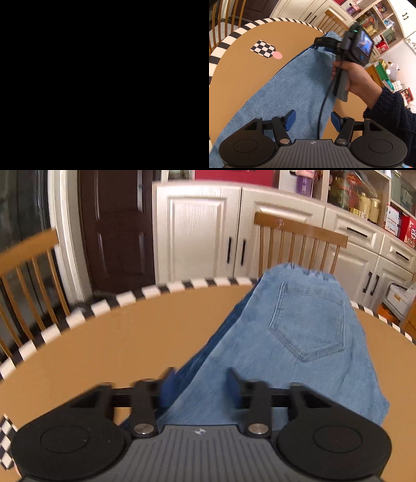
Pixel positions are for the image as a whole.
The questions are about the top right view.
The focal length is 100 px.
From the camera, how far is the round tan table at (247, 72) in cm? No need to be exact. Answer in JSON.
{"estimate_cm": 15}
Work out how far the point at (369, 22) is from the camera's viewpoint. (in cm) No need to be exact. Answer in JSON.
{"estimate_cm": 93}
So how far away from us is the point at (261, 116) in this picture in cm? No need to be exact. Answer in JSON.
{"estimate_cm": 13}
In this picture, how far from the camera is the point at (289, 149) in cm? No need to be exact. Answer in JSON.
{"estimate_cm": 5}
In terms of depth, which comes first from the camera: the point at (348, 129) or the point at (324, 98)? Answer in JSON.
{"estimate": "point at (348, 129)"}
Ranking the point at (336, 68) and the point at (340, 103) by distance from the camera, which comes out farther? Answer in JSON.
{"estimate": "point at (340, 103)"}
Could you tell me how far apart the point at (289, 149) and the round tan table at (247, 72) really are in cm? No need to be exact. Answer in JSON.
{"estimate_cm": 16}
